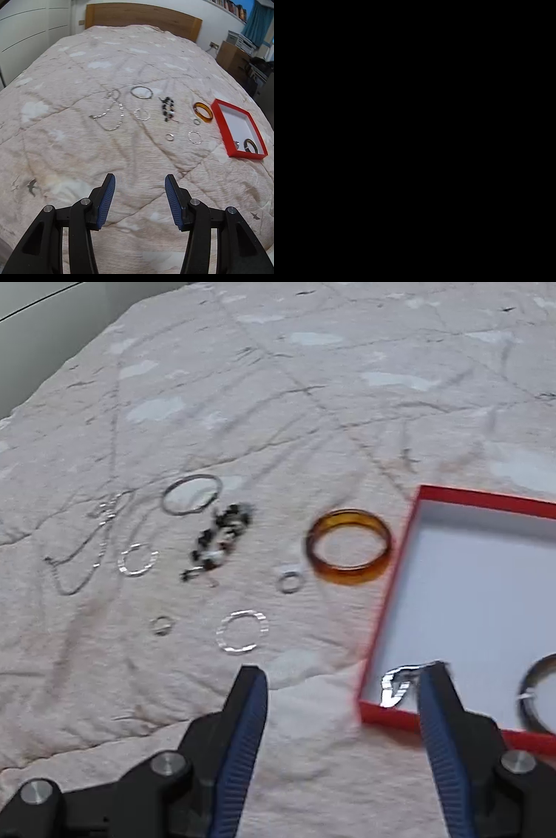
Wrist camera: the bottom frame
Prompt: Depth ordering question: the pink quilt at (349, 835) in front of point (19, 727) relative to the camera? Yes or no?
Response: Yes

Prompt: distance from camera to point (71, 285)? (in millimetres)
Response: 1266

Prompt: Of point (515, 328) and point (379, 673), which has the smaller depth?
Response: point (379, 673)

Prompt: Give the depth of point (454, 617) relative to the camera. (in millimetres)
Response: 318

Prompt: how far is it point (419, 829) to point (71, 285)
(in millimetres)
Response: 1737

